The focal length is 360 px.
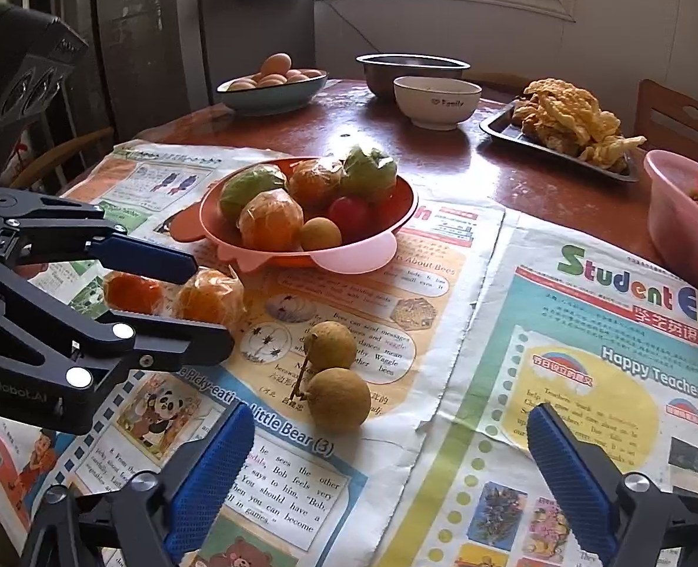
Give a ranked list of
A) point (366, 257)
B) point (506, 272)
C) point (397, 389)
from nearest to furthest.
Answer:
point (397, 389) → point (366, 257) → point (506, 272)

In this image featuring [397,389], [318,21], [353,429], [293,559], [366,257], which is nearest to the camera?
[293,559]

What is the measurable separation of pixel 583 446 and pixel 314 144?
39.1cm

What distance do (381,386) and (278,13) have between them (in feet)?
4.00

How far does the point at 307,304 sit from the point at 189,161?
284 mm

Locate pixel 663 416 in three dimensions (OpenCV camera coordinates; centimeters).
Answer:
(16.3, 6.7, 12.5)

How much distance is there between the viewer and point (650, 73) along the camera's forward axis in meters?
0.72

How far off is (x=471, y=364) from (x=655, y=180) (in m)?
0.22

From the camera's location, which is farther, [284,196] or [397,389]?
[284,196]

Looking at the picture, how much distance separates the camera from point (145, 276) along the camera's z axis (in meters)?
0.17

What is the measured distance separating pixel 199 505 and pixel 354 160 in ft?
0.69

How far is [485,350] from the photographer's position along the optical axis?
0.17 metres

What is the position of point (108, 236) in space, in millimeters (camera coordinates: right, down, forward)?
(-123, -26, 153)

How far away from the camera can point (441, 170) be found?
329 millimetres

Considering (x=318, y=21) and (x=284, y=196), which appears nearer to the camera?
(x=284, y=196)

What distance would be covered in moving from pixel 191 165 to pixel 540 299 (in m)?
0.37

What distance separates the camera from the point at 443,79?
447mm

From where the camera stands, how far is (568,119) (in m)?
0.33

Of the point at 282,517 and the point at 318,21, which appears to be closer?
the point at 282,517

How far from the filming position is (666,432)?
118 millimetres

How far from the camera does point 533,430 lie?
0.10 meters

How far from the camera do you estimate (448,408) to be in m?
0.15

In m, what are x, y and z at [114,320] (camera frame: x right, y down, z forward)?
(-0.078, 0.010, 0.100)
